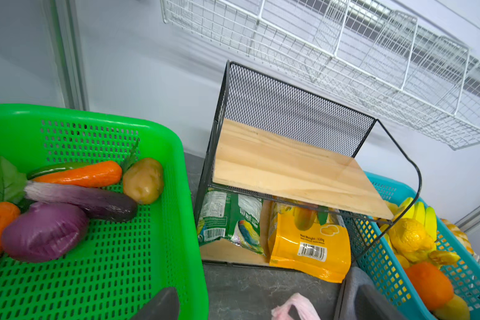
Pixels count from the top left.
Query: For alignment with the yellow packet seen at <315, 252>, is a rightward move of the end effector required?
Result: Yep
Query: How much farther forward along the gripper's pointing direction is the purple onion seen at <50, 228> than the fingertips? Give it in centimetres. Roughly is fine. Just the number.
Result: 13
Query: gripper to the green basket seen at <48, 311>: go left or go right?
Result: left
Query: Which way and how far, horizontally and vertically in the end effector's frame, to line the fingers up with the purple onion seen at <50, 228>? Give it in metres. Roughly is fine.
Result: left by 0.24, down by 0.07
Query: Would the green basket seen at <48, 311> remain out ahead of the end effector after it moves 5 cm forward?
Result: Yep
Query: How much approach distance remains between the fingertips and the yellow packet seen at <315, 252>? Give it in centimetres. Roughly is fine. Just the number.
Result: 19
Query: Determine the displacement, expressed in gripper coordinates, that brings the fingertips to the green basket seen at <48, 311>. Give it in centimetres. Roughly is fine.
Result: left by 24, down by 14, forward by 9
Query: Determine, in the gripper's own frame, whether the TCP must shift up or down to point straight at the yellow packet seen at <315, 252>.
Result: down
